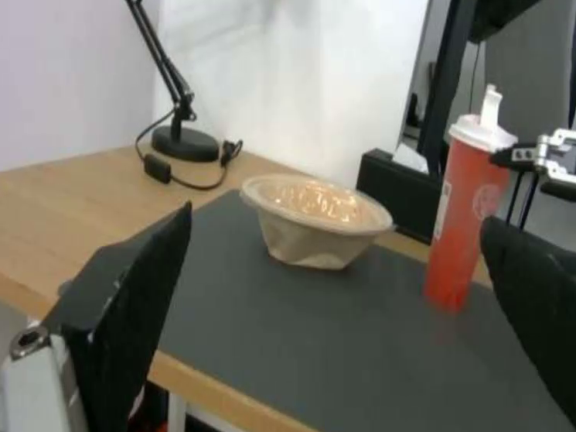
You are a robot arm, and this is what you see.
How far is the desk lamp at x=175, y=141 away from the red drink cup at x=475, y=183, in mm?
596mm
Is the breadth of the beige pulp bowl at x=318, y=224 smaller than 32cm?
yes
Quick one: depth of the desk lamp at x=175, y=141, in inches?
31.6in
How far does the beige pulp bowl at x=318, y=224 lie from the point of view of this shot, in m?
0.456m
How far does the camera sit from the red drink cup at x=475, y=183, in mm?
469mm
